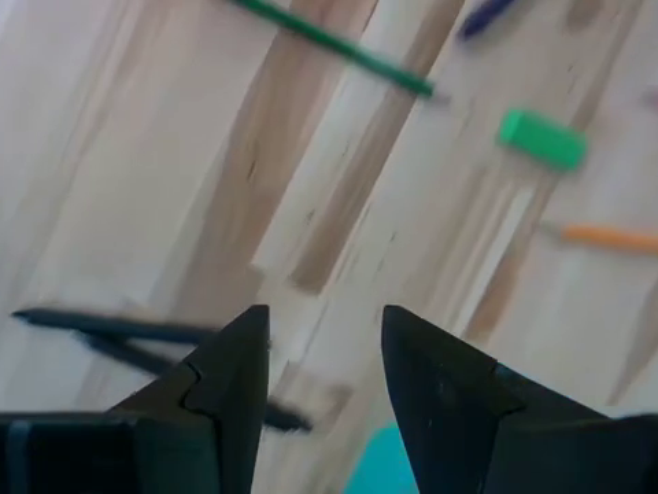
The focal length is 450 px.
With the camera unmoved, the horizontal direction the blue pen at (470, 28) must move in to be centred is left.
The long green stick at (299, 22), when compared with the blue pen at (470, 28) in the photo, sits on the left.
